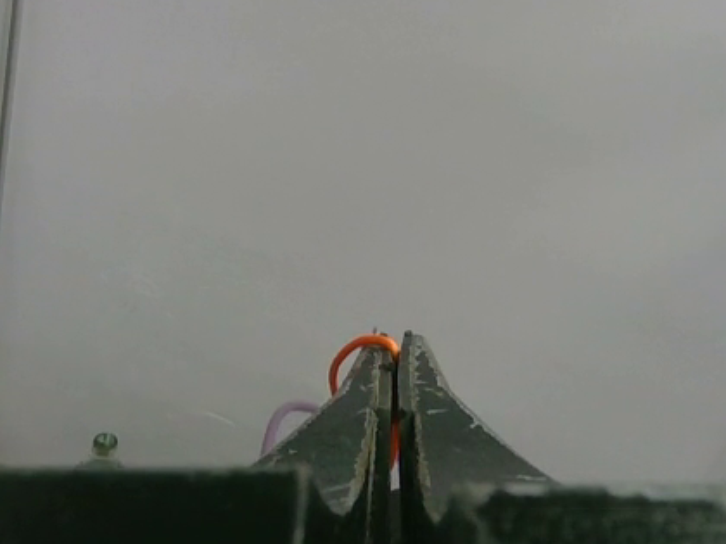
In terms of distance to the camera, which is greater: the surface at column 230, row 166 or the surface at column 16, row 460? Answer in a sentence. The surface at column 16, row 460 is further.
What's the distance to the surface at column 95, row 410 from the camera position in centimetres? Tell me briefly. 97.0 centimeters or so.
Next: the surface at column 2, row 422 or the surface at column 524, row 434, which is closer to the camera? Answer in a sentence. The surface at column 524, row 434 is closer.
